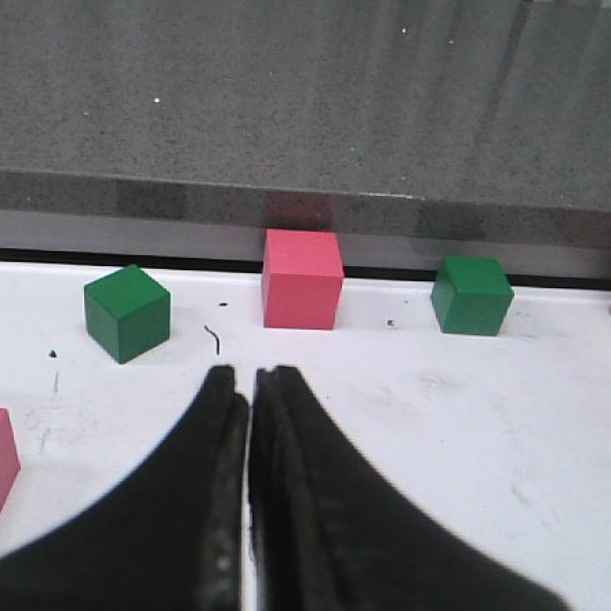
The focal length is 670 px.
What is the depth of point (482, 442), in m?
0.495
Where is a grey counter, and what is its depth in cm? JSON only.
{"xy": [232, 86], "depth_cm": 72.2}
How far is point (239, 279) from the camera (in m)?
0.615
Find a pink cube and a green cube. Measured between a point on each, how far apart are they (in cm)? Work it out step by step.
Pink cube: at (302, 279), depth ≈ 53.6 cm
Green cube: at (127, 313), depth ≈ 49.6 cm
Difference in the image plane ≈ 13.3 cm
Depth difference = 53.6 - 49.6 = 4.0 cm
Distance = √(difference in the image plane² + depth difference²) = √(13.3² + 4.0²) = 13.9 cm
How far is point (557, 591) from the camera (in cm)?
41.0
